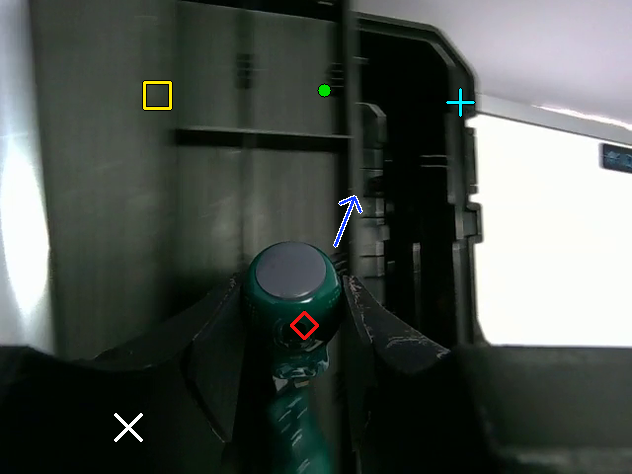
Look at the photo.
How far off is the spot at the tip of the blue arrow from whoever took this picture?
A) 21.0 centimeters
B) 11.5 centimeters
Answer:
A
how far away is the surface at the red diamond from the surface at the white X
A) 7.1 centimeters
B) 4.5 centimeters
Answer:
A
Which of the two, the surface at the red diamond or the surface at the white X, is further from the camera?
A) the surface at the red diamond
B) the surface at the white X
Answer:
A
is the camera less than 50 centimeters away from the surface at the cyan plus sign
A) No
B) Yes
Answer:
B
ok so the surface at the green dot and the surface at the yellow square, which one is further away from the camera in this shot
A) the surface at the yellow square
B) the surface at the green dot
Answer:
B
